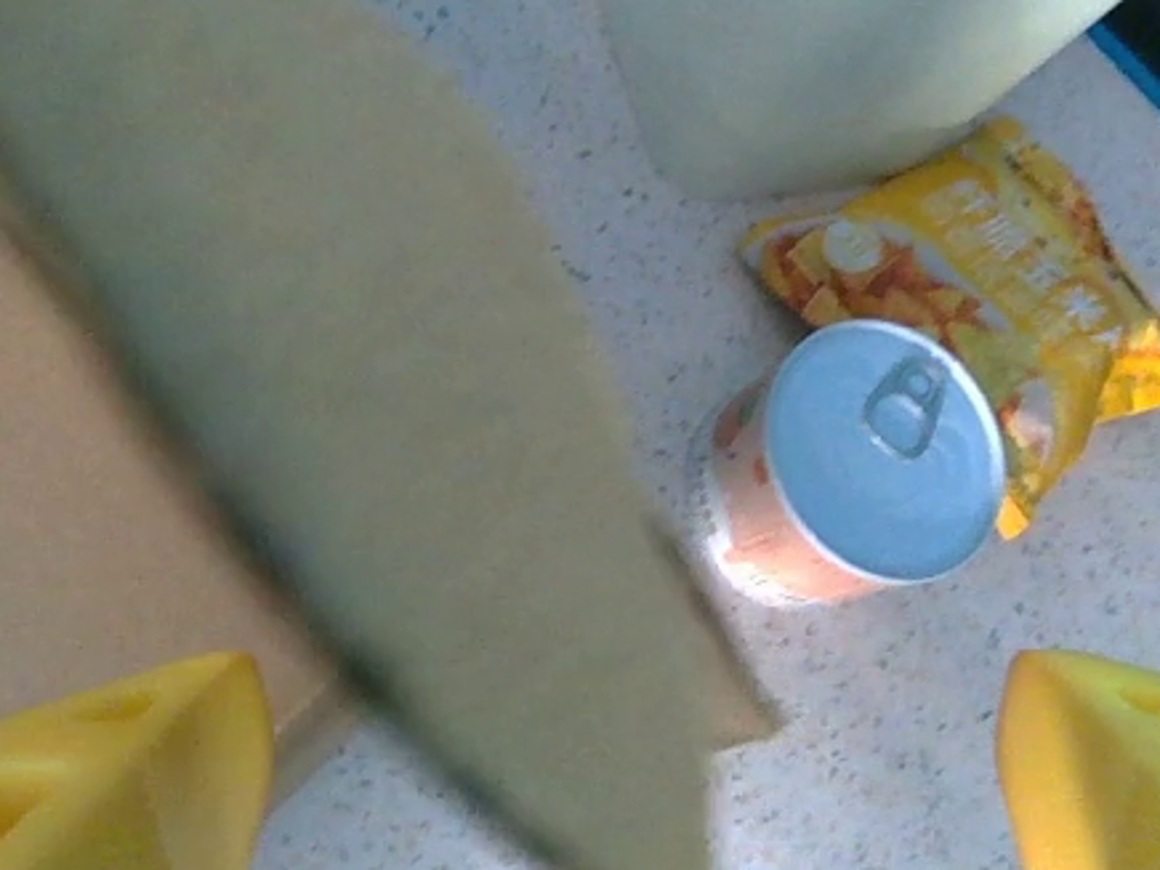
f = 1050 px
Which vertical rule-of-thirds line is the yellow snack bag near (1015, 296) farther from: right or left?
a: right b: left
b
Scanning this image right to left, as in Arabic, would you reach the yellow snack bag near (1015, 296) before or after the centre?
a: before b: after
a
